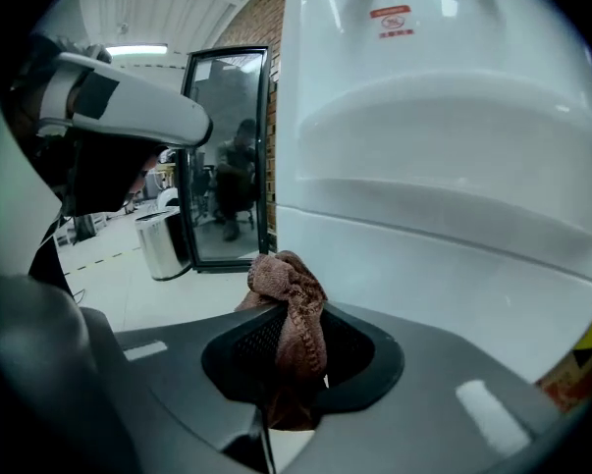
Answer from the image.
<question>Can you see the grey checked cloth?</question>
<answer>No</answer>
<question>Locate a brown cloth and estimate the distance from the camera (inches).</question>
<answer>(297, 316), 3 inches</answer>
